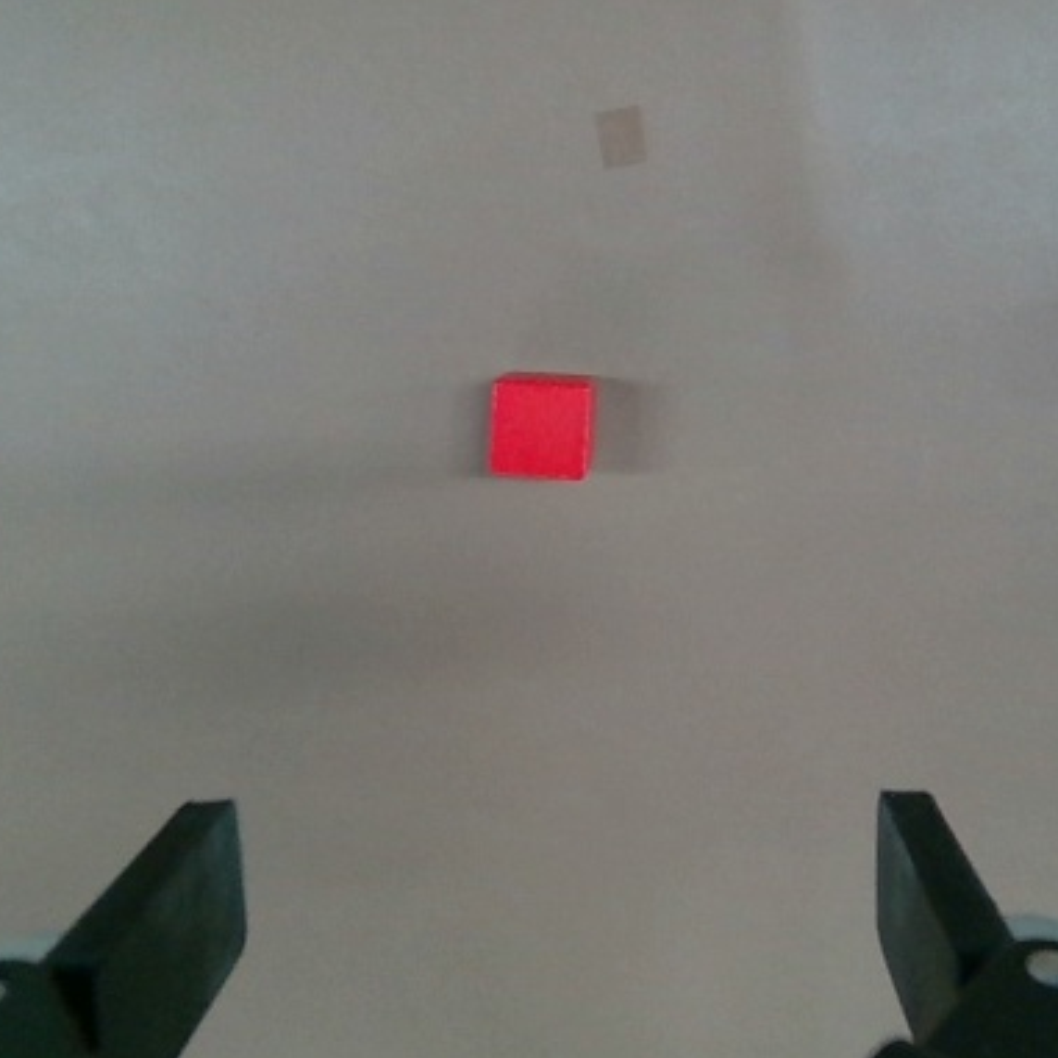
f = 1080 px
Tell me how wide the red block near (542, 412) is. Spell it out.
five centimetres
